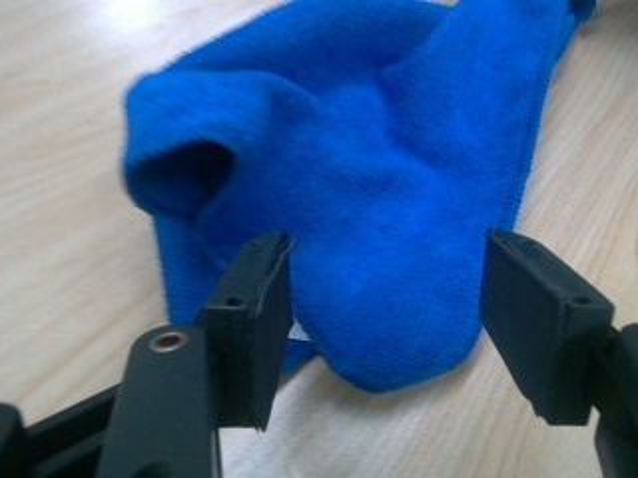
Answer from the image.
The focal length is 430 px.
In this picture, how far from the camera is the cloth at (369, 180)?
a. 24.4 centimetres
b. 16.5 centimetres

b.

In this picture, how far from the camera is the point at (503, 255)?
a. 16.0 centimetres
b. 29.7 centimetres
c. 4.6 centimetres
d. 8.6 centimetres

d.

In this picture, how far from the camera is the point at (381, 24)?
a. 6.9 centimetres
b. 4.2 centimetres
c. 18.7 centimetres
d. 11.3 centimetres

c.

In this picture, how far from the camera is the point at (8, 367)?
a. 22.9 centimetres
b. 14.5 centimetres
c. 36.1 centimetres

b.

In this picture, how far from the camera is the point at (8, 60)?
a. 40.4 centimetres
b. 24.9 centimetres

b.

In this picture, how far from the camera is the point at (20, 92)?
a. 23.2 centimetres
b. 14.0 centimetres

a.

